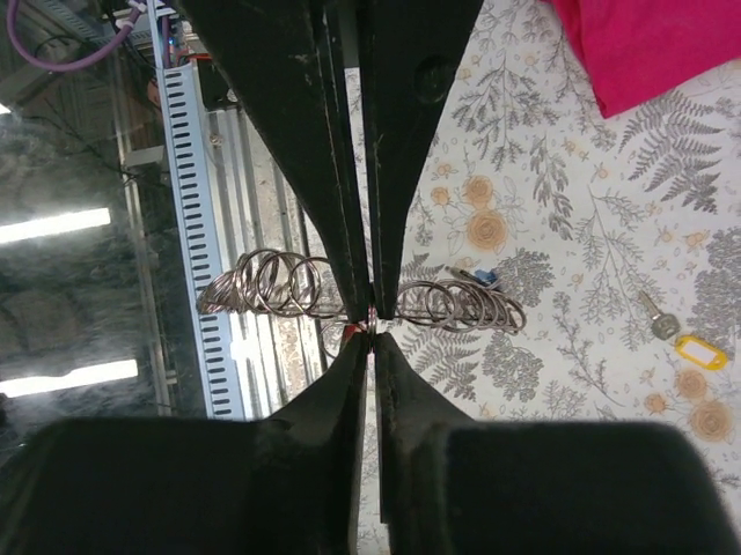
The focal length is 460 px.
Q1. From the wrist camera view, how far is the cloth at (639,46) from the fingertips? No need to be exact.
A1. 44 centimetres

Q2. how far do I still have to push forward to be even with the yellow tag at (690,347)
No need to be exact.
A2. 15 centimetres

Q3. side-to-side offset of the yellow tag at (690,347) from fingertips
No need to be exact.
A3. right 31 centimetres

